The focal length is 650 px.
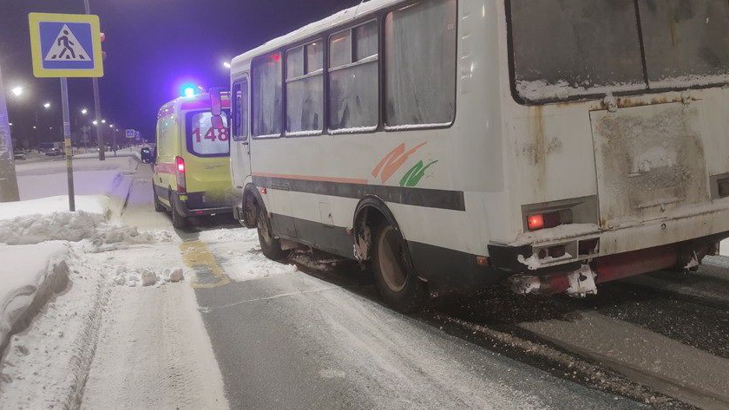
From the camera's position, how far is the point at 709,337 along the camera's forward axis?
180 inches

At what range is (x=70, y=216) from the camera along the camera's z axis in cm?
1167

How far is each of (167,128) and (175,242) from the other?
3560 mm

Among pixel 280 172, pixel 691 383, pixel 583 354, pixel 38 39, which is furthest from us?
pixel 38 39

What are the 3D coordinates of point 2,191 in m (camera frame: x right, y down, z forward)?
(-6.60, -0.28, 12.82)

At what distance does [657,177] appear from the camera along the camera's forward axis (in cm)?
477

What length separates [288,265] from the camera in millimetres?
9087

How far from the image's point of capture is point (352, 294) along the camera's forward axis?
7.12 m

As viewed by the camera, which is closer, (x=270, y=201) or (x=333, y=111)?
(x=333, y=111)

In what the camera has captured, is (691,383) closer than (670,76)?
Yes

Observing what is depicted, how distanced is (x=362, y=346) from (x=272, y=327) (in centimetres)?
116

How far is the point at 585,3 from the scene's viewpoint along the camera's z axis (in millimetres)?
4745

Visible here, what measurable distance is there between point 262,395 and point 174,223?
10446 mm

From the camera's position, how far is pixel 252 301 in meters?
7.22

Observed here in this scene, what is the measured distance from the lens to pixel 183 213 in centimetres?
1302

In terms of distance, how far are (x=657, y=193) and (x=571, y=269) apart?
0.93 metres

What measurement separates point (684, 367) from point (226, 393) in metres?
3.06

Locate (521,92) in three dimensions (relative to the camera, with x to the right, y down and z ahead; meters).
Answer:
(1.10, -0.79, 4.46)

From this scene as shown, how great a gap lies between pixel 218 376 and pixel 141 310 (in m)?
2.46

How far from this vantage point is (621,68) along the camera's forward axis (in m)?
4.78

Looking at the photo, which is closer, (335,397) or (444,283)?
(335,397)

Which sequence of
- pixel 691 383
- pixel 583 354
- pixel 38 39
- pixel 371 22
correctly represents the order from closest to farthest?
pixel 691 383
pixel 583 354
pixel 371 22
pixel 38 39

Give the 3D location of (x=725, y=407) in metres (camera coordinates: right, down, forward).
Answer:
(2.02, 1.14, 3.52)
